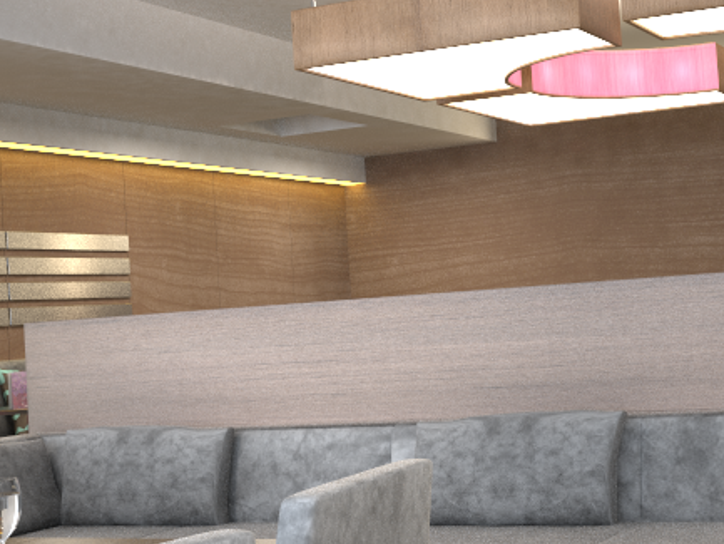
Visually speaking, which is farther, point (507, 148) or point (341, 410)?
point (507, 148)

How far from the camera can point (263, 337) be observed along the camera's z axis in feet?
15.9

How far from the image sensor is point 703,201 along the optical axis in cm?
1006

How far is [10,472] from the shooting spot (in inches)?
186

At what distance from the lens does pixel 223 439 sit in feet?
15.2

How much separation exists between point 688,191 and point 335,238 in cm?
269

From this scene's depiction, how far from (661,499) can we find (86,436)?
1915 millimetres

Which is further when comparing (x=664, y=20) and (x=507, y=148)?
(x=507, y=148)

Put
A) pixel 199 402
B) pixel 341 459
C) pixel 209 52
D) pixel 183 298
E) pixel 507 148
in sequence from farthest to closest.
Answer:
pixel 507 148, pixel 183 298, pixel 209 52, pixel 199 402, pixel 341 459

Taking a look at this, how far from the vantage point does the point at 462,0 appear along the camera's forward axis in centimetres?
524

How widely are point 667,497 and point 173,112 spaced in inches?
198

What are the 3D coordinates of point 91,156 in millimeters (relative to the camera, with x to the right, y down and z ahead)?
(-1555, -666, 8569)

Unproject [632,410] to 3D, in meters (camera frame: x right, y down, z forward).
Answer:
(0.78, 0.40, 4.26)

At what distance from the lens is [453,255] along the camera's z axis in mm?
10939

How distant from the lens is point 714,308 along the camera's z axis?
415cm

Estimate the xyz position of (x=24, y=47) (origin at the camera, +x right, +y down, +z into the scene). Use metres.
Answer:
(-1.42, -0.95, 6.29)

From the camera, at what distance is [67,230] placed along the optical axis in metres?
8.40

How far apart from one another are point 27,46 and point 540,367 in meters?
2.96

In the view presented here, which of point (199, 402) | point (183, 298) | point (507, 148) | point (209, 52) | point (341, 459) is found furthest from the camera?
point (507, 148)

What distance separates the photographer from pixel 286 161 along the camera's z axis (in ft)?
33.6

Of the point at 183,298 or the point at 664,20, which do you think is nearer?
the point at 664,20

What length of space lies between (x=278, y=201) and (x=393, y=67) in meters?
4.83

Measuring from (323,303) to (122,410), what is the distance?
86 centimetres
